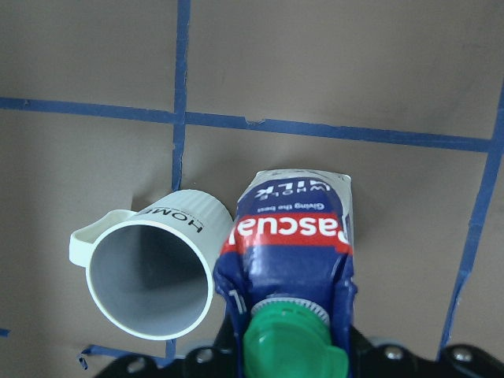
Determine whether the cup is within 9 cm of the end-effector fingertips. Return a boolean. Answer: false
